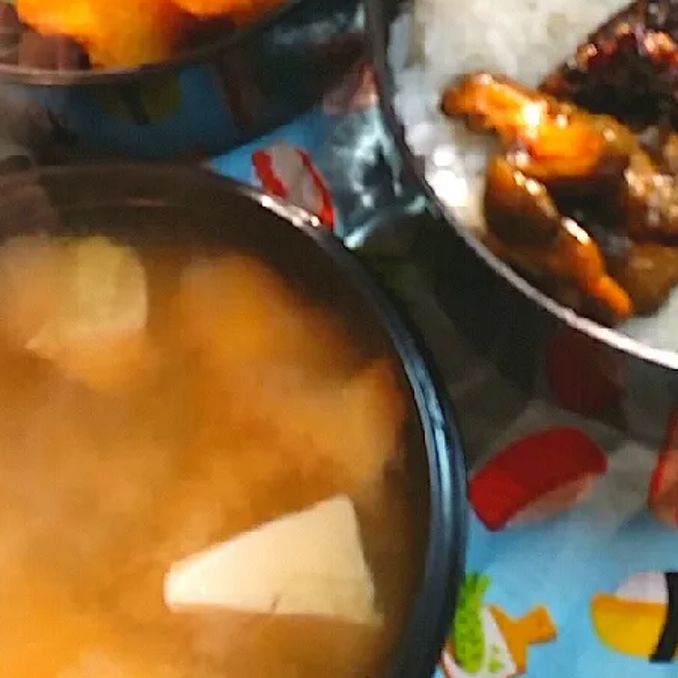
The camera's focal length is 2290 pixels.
**the white tofu piece at pixel (x=284, y=568) how wide
Report lengths in inches. Number only.**
0.6

**What is the true length of the white tofu piece at pixel (x=284, y=568), not its size in pixels in inches? Number only.**
1.2

**Compute the depth of the white tofu piece at pixel (x=284, y=568) in camera coordinates. Report lengths in inches. Number only.**
13.9

